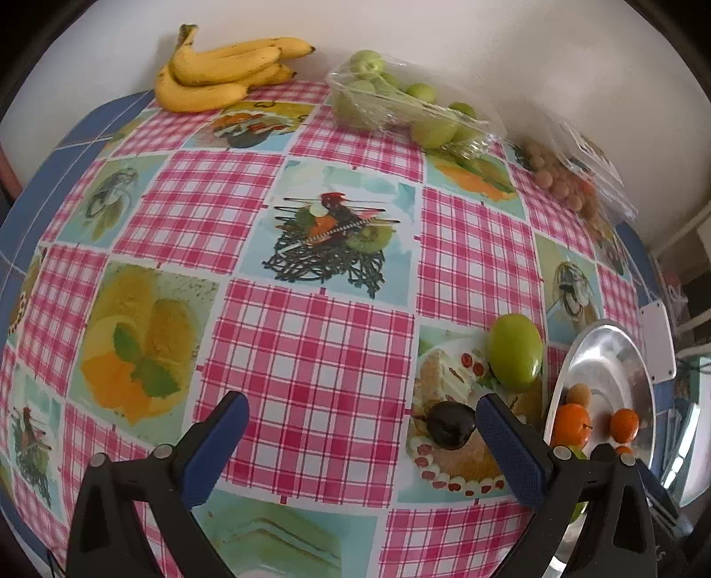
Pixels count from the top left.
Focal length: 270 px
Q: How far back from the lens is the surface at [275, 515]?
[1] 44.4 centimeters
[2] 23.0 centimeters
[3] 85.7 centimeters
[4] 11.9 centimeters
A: [4]
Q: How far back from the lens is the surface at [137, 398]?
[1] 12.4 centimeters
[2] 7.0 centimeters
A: [1]
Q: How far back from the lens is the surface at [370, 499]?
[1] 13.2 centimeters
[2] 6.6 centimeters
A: [1]
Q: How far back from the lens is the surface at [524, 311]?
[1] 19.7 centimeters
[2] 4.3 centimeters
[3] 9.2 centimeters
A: [1]
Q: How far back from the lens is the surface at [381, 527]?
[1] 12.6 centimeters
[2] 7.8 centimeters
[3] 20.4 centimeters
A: [1]
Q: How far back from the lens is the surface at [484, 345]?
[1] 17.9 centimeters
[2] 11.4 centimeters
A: [1]
